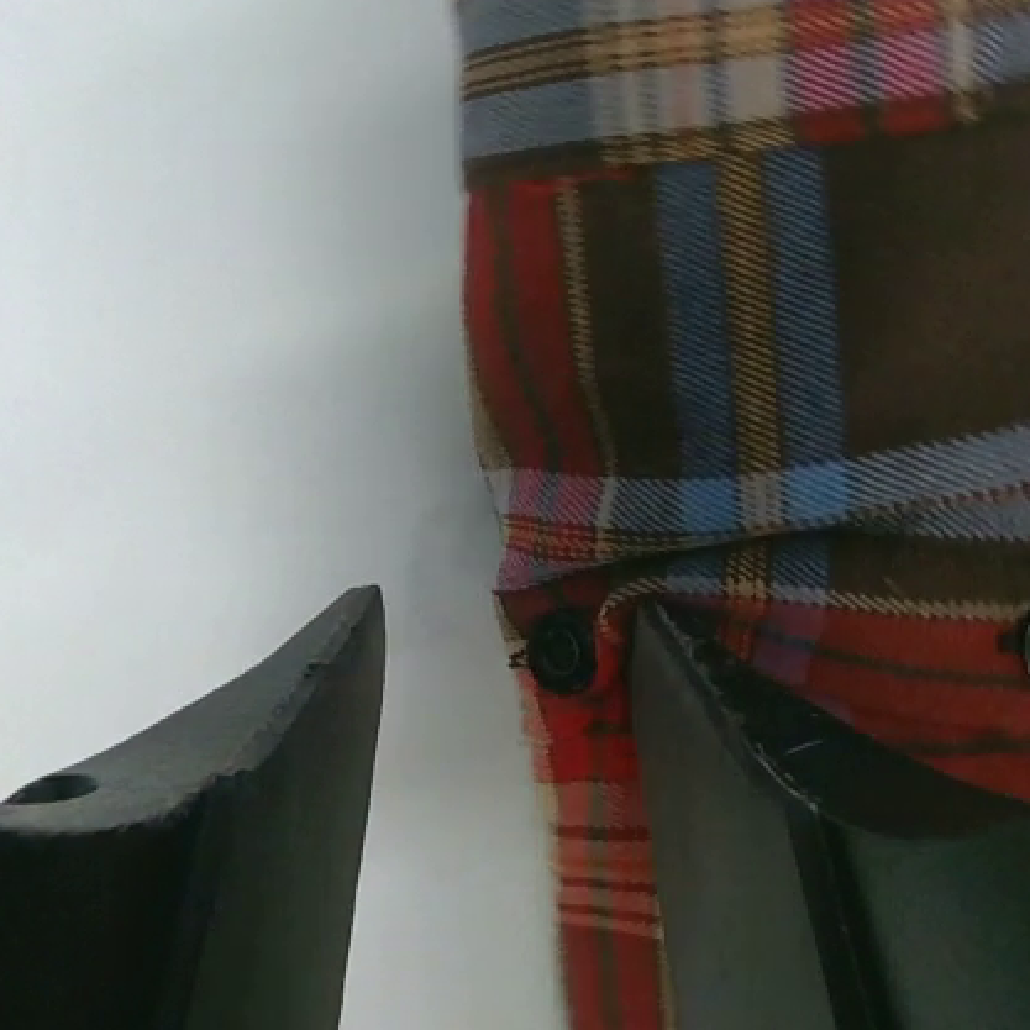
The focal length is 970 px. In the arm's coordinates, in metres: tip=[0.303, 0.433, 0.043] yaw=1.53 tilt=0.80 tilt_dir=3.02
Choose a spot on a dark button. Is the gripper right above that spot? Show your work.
Dark button: at (561, 655)
Going straight down, the gripper lands at: (502, 587)
Error right in the picture ≈ 0.008 m
Error up in the picture ≈ -0.009 m
Picture right, in the arm's axes = (cos(yaw), sin(yaw)) = (cos(1.53), sin(1.53)) = (0.041, 0.999)
Picture up, in the arm's axes = (-sin(yaw), cos(yaw)) = (-0.999, 0.041)
Move = error right · picture right + error up · picture up = 0.008 · (0.041, 0.999) + (-0.009) · (-0.999, 0.041) = (0.009, 0.008) m
Target = tip + move = (0.303, 0.433) + (0.009, 0.008) = (0.312, 0.441) m
Length of the move = √(0.009² + 0.008²) = 0.012 m
Lined up (within 0.02 m)? 0.012 < 0.02, so yes
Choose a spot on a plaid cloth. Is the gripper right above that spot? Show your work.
Plaid cloth: at (880, 218)
Going straight down, the gripper lands at: (502, 587)
Error right in the picture ≈ 0.048 m
Error up in the picture ≈ 0.052 m
Picture right, in the arm's axes = (cos(yaw), sin(yaw)) = (cos(1.53), sin(1.53)) = (0.041, 0.999)
Picture up, in the arm's axes = (-sin(yaw), cos(yaw)) = (-0.999, 0.041)
Move = error right · picture right + error up · picture up = 0.048 · (0.041, 0.999) + 0.052 · (-0.999, 0.041) = (-0.050, 0.050) m
Target = tip + move = (0.303, 0.433) + (-0.050, 0.050) = (0.253, 0.483) m
Length of the move = √((-0.050)² + 0.050²) = 0.071 m
Lined up (within 0.02 m)? 0.071 ≥ 0.02, so no
